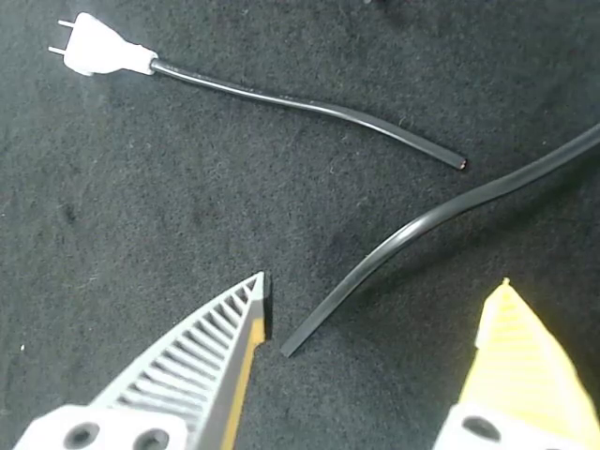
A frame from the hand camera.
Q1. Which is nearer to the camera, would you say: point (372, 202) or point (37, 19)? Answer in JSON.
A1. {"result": "point (372, 202)"}

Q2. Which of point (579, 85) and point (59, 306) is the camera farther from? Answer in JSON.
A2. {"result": "point (59, 306)"}

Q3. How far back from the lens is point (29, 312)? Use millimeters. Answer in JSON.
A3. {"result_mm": 190}

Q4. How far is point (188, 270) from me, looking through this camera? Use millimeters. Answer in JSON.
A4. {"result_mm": 166}

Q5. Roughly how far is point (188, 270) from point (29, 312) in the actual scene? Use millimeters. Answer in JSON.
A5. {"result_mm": 83}

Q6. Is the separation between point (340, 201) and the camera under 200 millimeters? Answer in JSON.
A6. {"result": true}

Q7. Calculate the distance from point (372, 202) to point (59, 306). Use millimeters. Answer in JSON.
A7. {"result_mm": 140}

